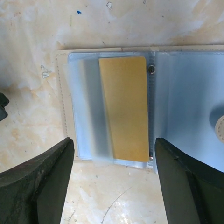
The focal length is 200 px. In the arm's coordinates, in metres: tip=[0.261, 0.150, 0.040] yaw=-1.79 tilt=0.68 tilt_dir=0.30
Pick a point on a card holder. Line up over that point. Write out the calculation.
Card holder: at (202, 94)
Where the gripper would land: (124, 131)
Offset right in the image ≈ 0.057 m
Offset up in the image ≈ 0.035 m
Image right, in the arm's axes = (cos(yaw), sin(yaw)) = (cos(-1.79), sin(-1.79)) = (-0.217, -0.976)
Image up, in the arm's axes = (-sin(yaw), cos(yaw)) = (0.976, -0.217)
Move = offset right × image right + offset up × image up = 0.057 × (-0.217, -0.976) + 0.035 × (0.976, -0.217) = (0.022, -0.063) m
New position = tip + move = (0.261, 0.150) + (0.022, -0.063) = (0.283, 0.087) m
Length of the move = √(0.022² + (-0.063)²) = 0.067 m
Already lined up (within 0.02 m)? 0.067 ≥ 0.02, so no
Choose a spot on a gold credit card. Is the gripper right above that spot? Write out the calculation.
Gold credit card: at (124, 107)
Where the gripper would land: (124, 131)
Offset right in the image ≈ 0.001 m
Offset up in the image ≈ 0.021 m
Image right, in the arm's axes = (cos(yaw), sin(yaw)) = (cos(-1.79), sin(-1.79)) = (-0.217, -0.976)
Image up, in the arm's axes = (-sin(yaw), cos(yaw)) = (0.976, -0.217)
Move = offset right × image right + offset up × image up = 0.001 × (-0.217, -0.976) + 0.021 × (0.976, -0.217) = (0.020, -0.006) m
New position = tip + move = (0.261, 0.150) + (0.020, -0.006) = (0.281, 0.144) m
Length of the move = √(0.020² + (-0.006)²) = 0.021 m
Lined up (within 0.02 m)? 0.021 ≥ 0.02, so no
